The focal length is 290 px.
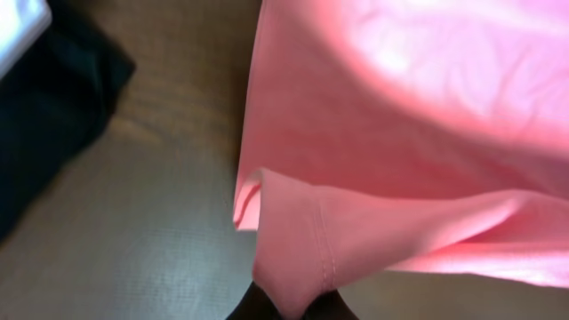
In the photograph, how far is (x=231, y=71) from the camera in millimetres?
213

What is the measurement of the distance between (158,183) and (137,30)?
4.29 inches

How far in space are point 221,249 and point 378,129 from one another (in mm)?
146

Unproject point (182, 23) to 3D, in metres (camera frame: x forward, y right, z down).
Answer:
(0.207, -0.075, -0.099)

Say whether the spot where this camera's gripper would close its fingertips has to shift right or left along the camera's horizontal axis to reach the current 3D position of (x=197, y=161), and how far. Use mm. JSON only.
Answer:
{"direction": "left", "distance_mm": 64}

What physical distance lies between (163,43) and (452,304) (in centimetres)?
31.4

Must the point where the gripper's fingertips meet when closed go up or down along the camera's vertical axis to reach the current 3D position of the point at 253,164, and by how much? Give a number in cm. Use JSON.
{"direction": "up", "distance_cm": 3.1}

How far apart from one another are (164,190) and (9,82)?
0.102 metres

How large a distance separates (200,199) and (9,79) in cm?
12.2

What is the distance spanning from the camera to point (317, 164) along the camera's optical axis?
20.3 cm

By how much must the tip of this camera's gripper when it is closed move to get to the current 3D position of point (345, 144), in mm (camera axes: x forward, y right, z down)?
(112, 43, -45)

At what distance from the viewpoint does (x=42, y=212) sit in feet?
0.633

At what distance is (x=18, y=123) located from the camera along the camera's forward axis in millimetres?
138

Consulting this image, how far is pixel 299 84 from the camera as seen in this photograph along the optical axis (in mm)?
203

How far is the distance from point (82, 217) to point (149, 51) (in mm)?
125

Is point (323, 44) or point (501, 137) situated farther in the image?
point (501, 137)

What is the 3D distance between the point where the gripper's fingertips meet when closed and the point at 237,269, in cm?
13.5

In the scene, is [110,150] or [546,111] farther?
[546,111]

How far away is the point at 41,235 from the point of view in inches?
7.60

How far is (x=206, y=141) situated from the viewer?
8.28 inches

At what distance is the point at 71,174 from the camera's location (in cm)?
19.6

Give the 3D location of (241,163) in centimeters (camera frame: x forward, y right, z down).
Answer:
(21.5, -3.4, 0.2)

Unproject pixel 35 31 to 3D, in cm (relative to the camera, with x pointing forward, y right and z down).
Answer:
(13.7, -12.1, -6.2)

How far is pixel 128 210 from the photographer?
0.664 feet

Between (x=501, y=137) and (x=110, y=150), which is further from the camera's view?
(x=501, y=137)
